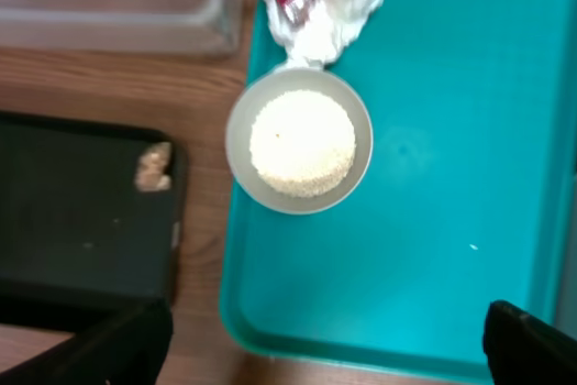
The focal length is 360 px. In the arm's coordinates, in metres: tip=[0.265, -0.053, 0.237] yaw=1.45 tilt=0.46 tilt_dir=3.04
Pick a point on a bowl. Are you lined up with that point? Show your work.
Bowl: at (289, 80)
Going straight down, the gripper lands at: (329, 223)
Error right in the image ≈ -0.036 m
Error up in the image ≈ 0.126 m
Image right, in the arm's axes = (cos(yaw), sin(yaw)) = (cos(1.45), sin(1.45)) = (0.121, 0.993)
Image up, in the arm's axes = (-sin(yaw), cos(yaw)) = (-0.993, 0.121)
Move = error right × image right + error up × image up = -0.036 × (0.121, 0.993) + 0.126 × (-0.993, 0.121) = (-0.129, -0.021) m
Target = tip + move = (0.265, -0.053) + (-0.129, -0.021) = (0.136, -0.074) m
Length of the move = √((-0.129)² + (-0.021)²) = 0.131 m
Lined up (within 0.02 m)? 0.131 ≥ 0.02, so no
